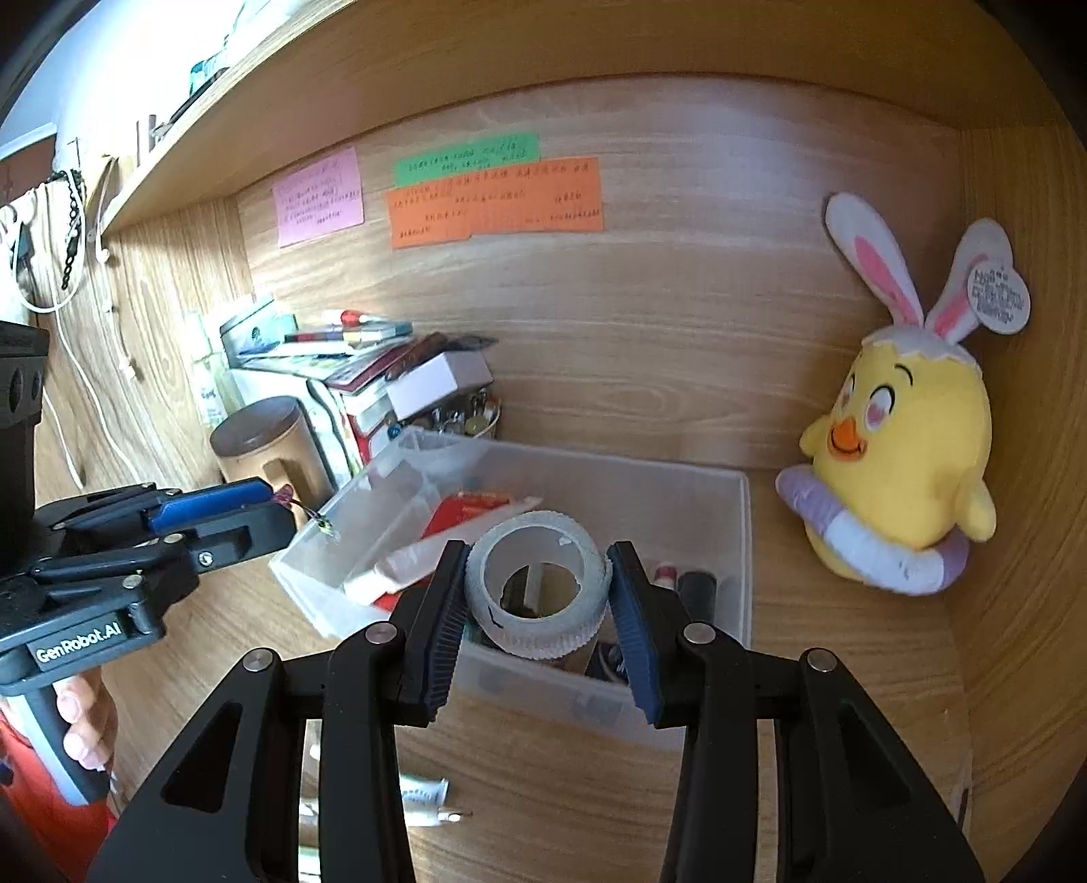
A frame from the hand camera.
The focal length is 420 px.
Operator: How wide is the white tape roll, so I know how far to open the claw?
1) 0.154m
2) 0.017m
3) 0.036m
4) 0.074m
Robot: 3) 0.036m
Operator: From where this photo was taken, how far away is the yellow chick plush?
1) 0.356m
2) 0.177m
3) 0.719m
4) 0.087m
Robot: 2) 0.177m
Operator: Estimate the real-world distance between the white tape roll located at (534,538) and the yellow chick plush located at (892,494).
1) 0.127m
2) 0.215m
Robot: 2) 0.215m
